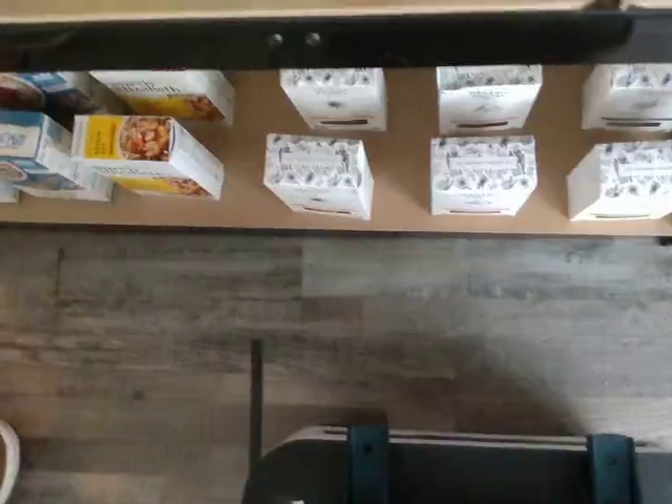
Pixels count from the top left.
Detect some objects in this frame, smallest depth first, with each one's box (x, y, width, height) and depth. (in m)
- white patterned box: [567, 141, 105, 79], 0.740 m
- white patterned box: [430, 135, 108, 80], 0.763 m
- white patterned box: [264, 134, 110, 85], 0.784 m
- white patterned box: [582, 64, 90, 67], 0.789 m
- yellow white food box: [72, 116, 153, 84], 0.800 m
- blue white food box: [0, 111, 113, 91], 0.818 m
- white patterned box: [437, 65, 106, 68], 0.821 m
- white patterned box: [280, 68, 106, 62], 0.861 m
- yellow white food box: [91, 70, 144, 55], 0.882 m
- blue white food box: [0, 71, 126, 48], 0.889 m
- white patterned box: [0, 182, 19, 21], 1.009 m

